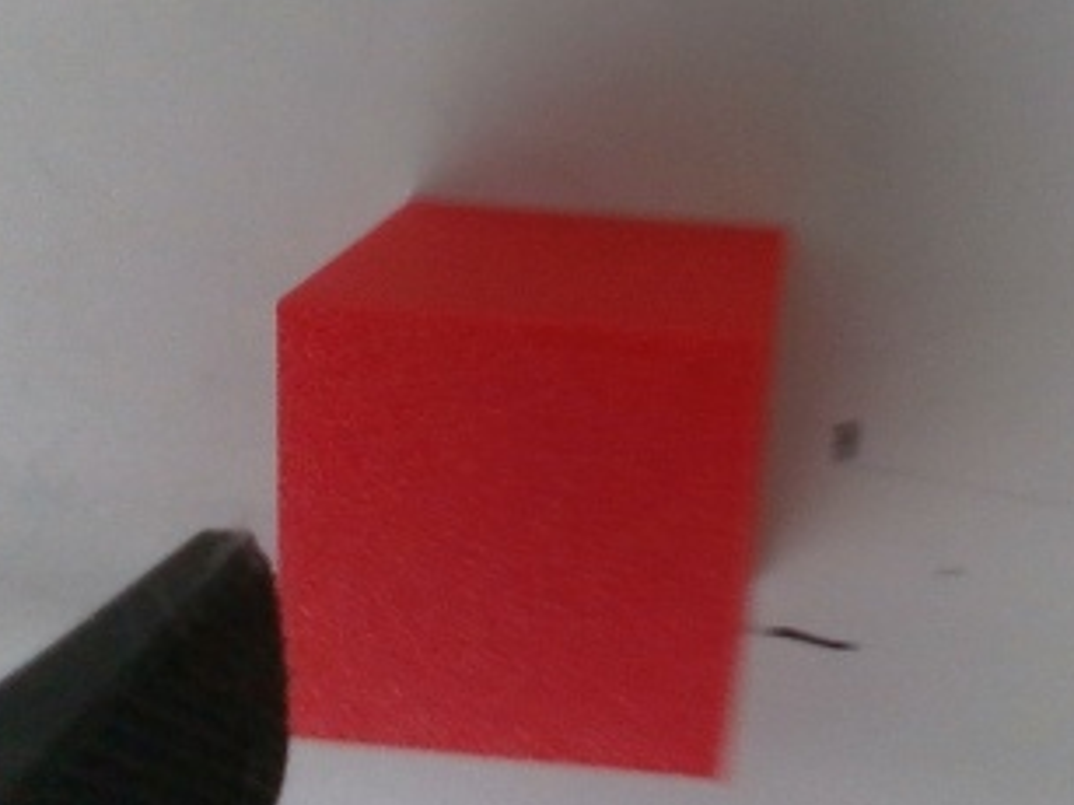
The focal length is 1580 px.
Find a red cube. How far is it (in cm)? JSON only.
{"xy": [530, 474], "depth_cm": 15.3}
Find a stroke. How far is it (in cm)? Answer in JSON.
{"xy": [806, 638], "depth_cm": 20.6}
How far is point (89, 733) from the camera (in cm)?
8.7
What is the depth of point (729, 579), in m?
0.153
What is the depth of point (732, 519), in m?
0.152
